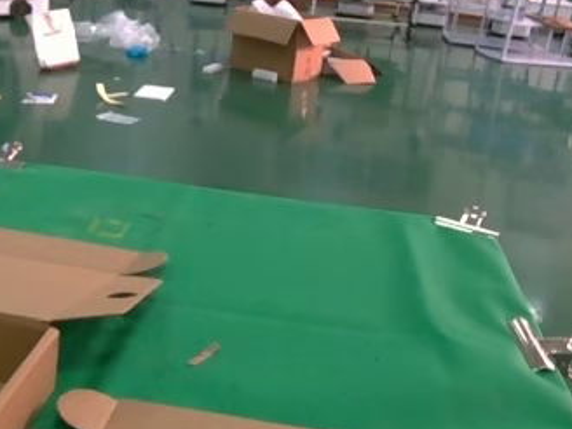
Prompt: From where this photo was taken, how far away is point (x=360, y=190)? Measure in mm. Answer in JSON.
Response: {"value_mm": 3017}

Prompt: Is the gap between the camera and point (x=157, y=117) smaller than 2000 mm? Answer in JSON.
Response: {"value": false}

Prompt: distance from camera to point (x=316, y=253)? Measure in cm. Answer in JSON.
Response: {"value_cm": 75.9}

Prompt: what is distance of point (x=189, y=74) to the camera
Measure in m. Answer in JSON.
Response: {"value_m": 4.467}

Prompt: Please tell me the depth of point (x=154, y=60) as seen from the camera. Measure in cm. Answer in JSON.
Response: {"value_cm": 471.0}

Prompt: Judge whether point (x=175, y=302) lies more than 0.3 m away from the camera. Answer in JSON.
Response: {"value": true}

